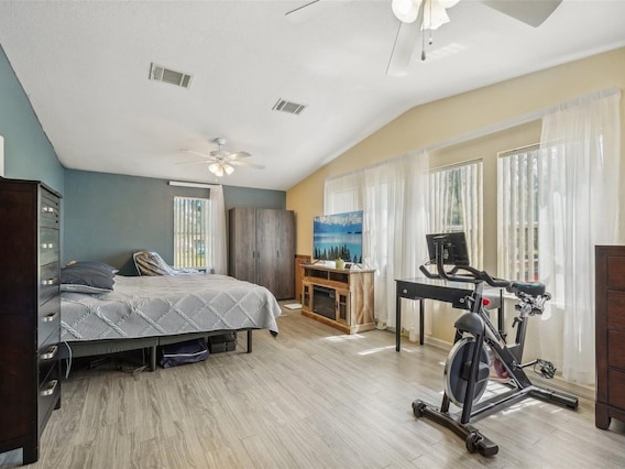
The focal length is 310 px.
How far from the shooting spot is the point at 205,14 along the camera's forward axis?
91.0 inches

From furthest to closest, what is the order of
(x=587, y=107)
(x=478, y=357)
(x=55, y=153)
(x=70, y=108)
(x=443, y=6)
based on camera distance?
(x=55, y=153) → (x=70, y=108) → (x=587, y=107) → (x=478, y=357) → (x=443, y=6)

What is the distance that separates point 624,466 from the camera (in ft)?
5.32

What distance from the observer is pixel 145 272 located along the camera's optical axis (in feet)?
17.0

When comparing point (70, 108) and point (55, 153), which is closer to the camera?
point (70, 108)

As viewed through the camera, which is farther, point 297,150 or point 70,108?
point 297,150

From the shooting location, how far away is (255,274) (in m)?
6.26

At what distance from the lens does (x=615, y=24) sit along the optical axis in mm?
2057

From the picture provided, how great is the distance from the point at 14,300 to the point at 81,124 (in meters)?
3.11

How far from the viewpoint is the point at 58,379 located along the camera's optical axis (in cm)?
226

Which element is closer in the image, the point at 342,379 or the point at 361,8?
the point at 361,8

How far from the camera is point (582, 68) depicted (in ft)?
8.13

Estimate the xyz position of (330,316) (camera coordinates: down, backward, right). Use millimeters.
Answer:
(1203, -4558, 272)

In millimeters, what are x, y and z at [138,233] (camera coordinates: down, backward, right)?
(-10, -5678, -3142)

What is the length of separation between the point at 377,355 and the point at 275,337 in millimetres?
1294

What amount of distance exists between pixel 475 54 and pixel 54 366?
3.97 meters

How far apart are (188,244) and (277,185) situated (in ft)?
7.18

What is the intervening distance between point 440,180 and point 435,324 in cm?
171

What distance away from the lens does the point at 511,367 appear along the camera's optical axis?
2.33 meters

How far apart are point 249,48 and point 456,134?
2.32 meters

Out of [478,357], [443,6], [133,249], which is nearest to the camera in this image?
[443,6]

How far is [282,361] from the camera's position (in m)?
3.15

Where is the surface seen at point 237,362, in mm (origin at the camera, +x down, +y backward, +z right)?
(1279, -3116, -747)
